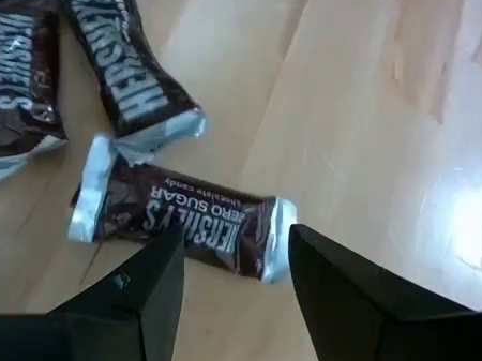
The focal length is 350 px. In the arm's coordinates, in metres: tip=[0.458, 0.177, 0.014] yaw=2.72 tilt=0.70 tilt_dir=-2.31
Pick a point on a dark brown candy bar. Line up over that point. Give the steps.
Dark brown candy bar: at (15, 121)
Spot straight below the gripper: (242, 245)
Error right in the picture: about -0.070 m
Error up in the picture: about 0.032 m
Picture right, in the arm's axes = (cos(yaw), sin(yaw)) = (cos(2.72), sin(2.72)) = (-0.912, 0.409)
Picture up, in the arm's axes = (-sin(yaw), cos(yaw)) = (-0.409, -0.912)
Move = error right * picture right + error up * picture up = -0.070 * (-0.912, 0.409) + 0.032 * (-0.409, -0.912) = (0.051, -0.058) m
Target = tip + move = (0.458, 0.177) + (0.051, -0.058) = (0.509, 0.119) m
Length of the move = sqrt(0.051^2 + (-0.058)^2) = 0.077 m
Lined up already (within 0.02 m)? 0.077 >= 0.02, so no
